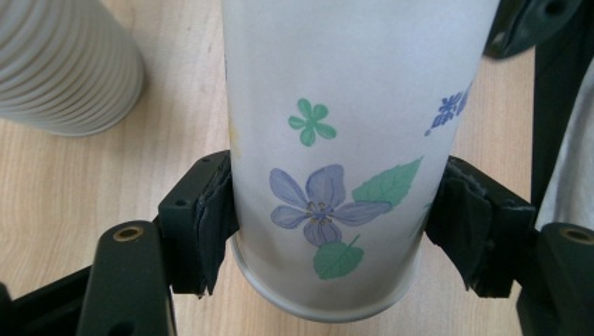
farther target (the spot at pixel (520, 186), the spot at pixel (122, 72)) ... The spot at pixel (520, 186)
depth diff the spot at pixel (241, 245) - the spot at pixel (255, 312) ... -3 inches
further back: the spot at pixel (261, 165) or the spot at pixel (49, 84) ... The spot at pixel (49, 84)
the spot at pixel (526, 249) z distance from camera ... 3 inches
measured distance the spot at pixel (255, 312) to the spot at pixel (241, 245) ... 4 inches
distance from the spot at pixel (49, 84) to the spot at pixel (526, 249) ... 7 inches
